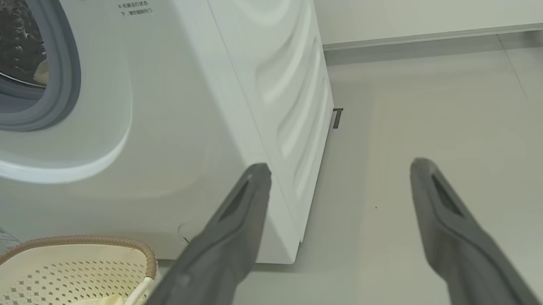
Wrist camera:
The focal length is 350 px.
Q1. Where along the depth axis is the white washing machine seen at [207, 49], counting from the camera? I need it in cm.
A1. About 33.9 centimeters.

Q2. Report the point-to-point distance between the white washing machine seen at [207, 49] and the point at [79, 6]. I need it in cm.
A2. 11.9 centimeters

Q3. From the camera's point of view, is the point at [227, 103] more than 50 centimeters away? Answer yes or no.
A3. no

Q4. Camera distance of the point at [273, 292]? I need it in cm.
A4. Maybe 56.3 centimeters.

